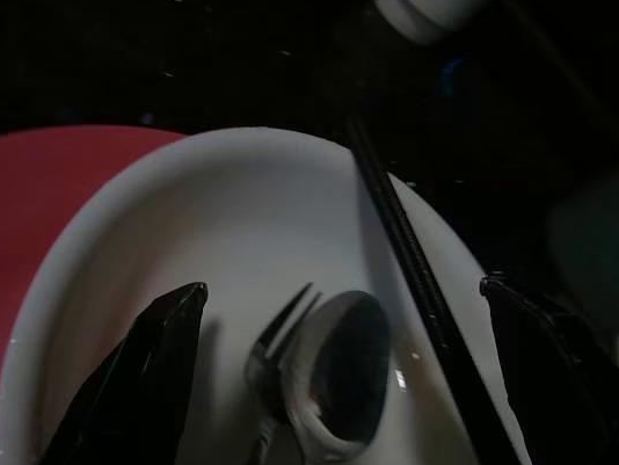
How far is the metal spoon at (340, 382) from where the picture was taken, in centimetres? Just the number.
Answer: 12.8
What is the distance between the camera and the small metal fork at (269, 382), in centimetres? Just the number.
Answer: 13.2
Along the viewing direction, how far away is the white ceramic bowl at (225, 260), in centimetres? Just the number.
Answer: 15.9
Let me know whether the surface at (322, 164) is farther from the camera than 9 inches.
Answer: No
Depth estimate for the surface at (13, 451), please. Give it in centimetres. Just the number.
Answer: 8.6
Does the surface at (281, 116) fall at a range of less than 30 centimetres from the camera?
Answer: Yes
